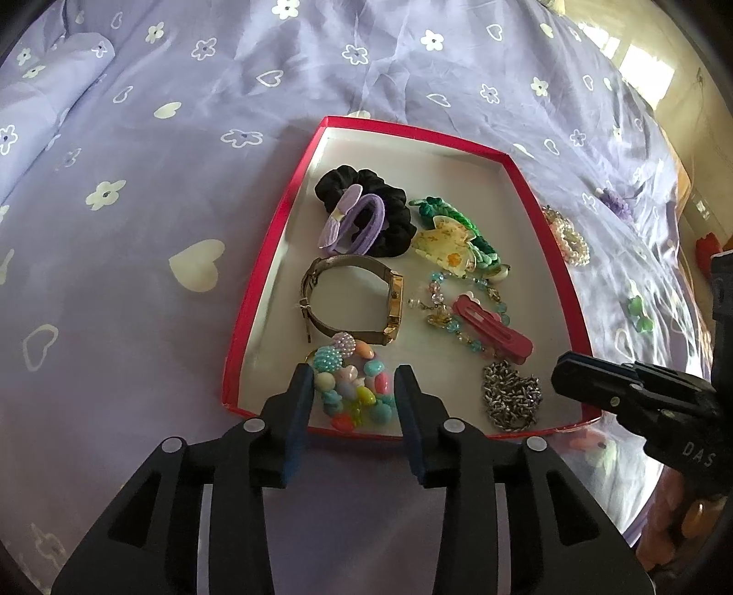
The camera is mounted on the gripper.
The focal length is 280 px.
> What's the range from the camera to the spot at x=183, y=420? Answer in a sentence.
From where the picture was taken, the spot at x=183, y=420 is about 10.7 cm away.
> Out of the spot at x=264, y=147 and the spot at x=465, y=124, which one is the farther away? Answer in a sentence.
For the spot at x=264, y=147 versus the spot at x=465, y=124, the deeper object is the spot at x=465, y=124.
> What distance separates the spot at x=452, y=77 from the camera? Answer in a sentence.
From the lens, the spot at x=452, y=77 is about 34.3 cm away.
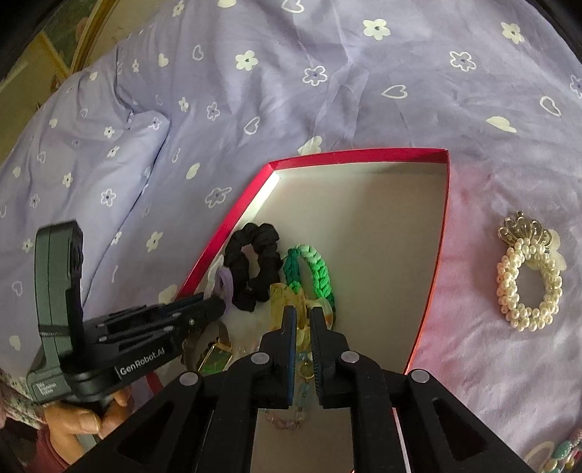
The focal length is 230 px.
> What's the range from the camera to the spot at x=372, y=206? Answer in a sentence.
From where the picture was taken, the spot at x=372, y=206 is about 18.3 cm away.
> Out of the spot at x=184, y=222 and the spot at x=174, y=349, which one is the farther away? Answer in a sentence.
For the spot at x=184, y=222 versus the spot at x=174, y=349, the deeper object is the spot at x=184, y=222.
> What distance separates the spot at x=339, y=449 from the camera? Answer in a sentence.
From the lens, the spot at x=339, y=449 is about 8.4 cm away.
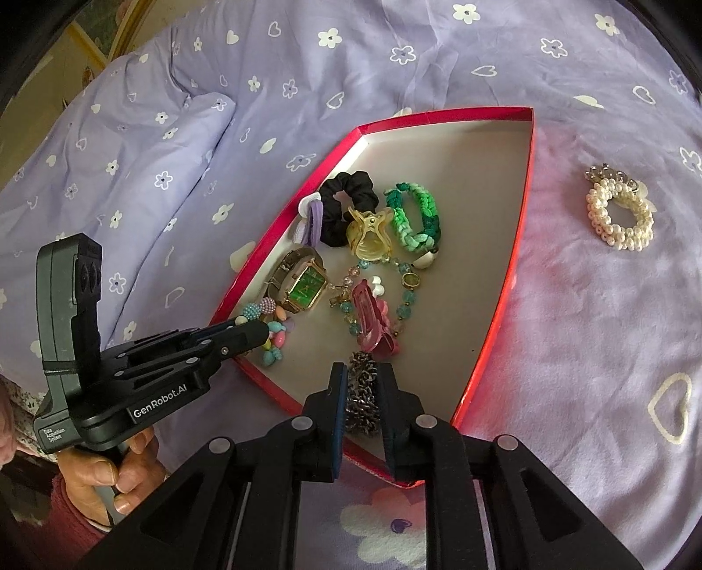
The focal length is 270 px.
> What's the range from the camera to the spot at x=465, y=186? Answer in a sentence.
From where the picture was taken, the spot at x=465, y=186 is about 18.1 cm away.
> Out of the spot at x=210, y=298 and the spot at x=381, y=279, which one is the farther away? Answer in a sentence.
For the spot at x=210, y=298 versus the spot at x=381, y=279, the deeper object is the spot at x=210, y=298.
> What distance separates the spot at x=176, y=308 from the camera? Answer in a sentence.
From the lens, the spot at x=176, y=308 is about 28.6 cm away.
